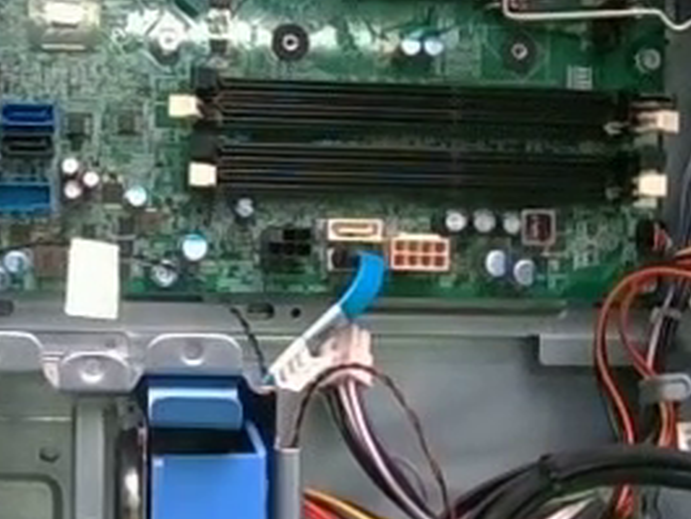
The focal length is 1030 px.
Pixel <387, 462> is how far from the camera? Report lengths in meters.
0.315 meters.

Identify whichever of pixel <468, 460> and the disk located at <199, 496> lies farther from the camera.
Pixel <468, 460>.

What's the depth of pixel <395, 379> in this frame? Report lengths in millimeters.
348 millimeters.

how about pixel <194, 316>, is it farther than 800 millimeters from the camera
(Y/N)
N.

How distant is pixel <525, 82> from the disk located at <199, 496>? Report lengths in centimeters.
21.5 centimeters.

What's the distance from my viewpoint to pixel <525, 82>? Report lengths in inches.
13.9 inches.

